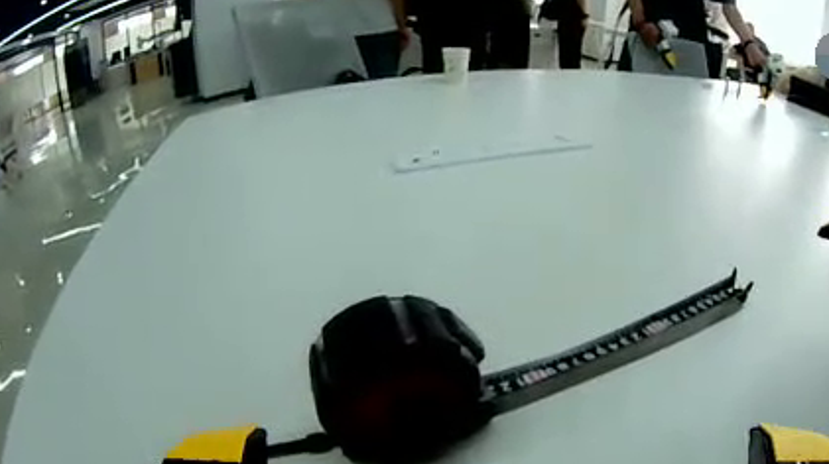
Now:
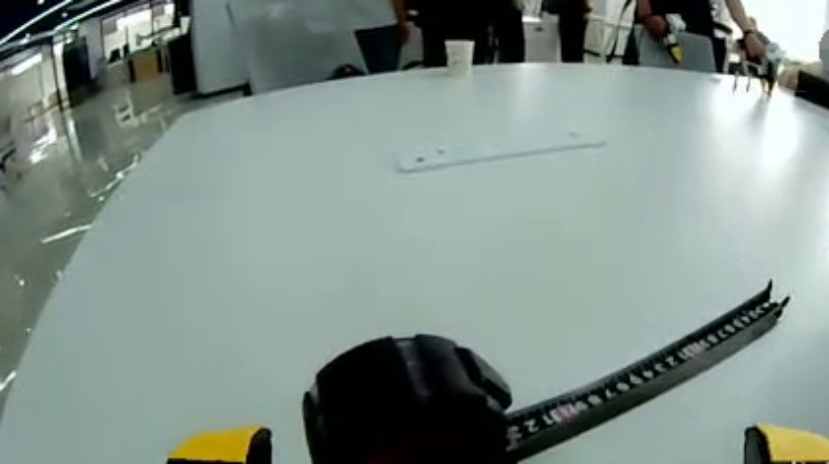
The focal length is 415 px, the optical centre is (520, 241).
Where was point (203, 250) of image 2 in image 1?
[214, 241]
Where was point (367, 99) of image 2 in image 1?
[366, 103]
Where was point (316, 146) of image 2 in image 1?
[319, 147]
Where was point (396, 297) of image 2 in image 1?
[392, 281]
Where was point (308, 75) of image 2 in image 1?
[309, 80]
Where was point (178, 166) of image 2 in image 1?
[186, 165]
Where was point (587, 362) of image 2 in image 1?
[561, 337]
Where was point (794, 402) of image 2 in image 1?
[757, 378]
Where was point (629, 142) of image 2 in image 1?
[614, 144]
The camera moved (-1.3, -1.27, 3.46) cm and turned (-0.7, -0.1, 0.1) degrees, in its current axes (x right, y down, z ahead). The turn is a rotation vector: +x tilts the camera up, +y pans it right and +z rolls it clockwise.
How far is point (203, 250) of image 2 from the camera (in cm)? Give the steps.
Match in image 1: (214, 241)
Lens distortion: too large to triangulate
Estimated depth ≈ 32.8 cm
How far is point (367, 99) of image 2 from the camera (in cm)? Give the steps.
Match in image 1: (366, 103)
Lens distortion: too large to triangulate
Estimated depth ≈ 75.4 cm
